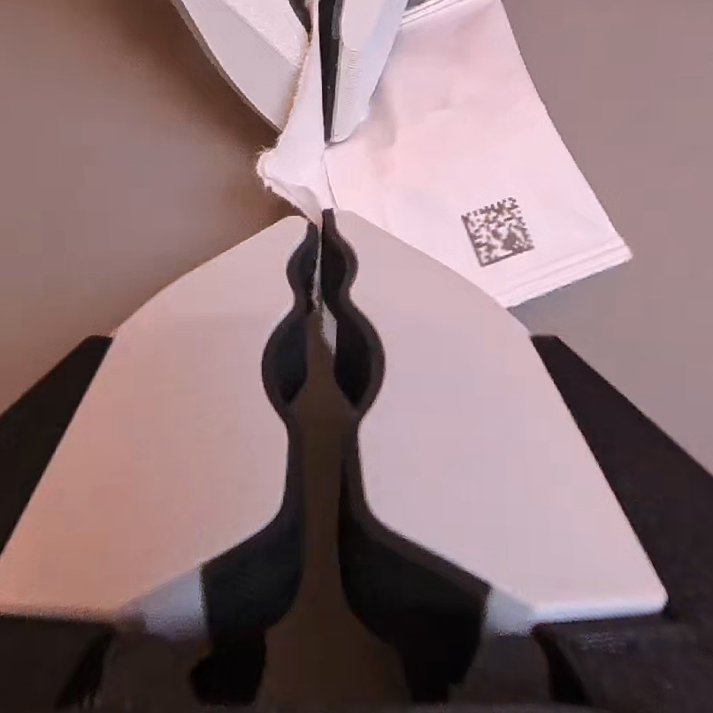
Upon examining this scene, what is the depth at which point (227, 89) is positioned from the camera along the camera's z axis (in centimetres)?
18.3

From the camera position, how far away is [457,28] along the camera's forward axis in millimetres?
152

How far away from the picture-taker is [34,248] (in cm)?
21.0

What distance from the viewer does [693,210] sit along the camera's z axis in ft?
0.42

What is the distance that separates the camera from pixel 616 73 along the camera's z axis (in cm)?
13.7

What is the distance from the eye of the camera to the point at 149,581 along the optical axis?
0.07m

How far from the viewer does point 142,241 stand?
0.19 meters
